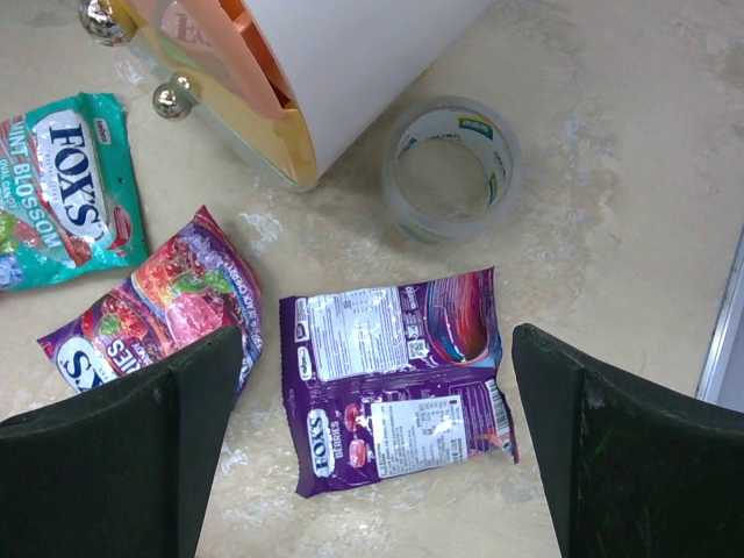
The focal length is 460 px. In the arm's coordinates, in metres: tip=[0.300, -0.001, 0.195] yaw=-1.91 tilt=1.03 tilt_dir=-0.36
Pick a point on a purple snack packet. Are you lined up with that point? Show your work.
Purple snack packet: pixel (388, 369)
Where the gripper would land if it went straight down: (369, 342)
Gap right in the picture ≈ 0.013 m
Gap up in the picture ≈ -0.018 m
Picture right, in the arm's axes = (cos(yaw), sin(yaw)) = (cos(-1.91), sin(-1.91)) = (-0.333, -0.943)
Picture up, in the arm's axes = (-sin(yaw), cos(yaw)) = (0.943, -0.333)
Move = gap right × picture right + gap up × picture up = 0.013 × (-0.333, -0.943) + (-0.018) × (0.943, -0.333) = (-0.021, -0.006) m
New position = tip + move = (0.300, -0.001) + (-0.021, -0.006) = (0.279, -0.007) m
Distance to move = √((-0.021)² + (-0.006)²) = 0.022 m
Lined up (within 0.02 m)? 0.022 ≥ 0.02, so no
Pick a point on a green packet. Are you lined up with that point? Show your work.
Green packet: pixel (71, 221)
Where the gripper would land if it went straight down: (369, 342)
Gap right in the picture ≈ -0.199 m
Gap up in the picture ≈ 0.079 m
Picture right, in the arm's axes = (cos(yaw), sin(yaw)) = (cos(-1.91), sin(-1.91)) = (-0.333, -0.943)
Picture up, in the arm's axes = (-sin(yaw), cos(yaw)) = (0.943, -0.333)
Move = gap right × picture right + gap up × picture up = -0.199 × (-0.333, -0.943) + 0.079 × (0.943, -0.333) = (0.141, 0.161) m
New position = tip + move = (0.300, -0.001) + (0.141, 0.161) = (0.441, 0.160) m
Distance to move = √(0.141² + 0.161²) = 0.214 m
Lined up (within 0.02 m)? 0.214 ≥ 0.02, so no
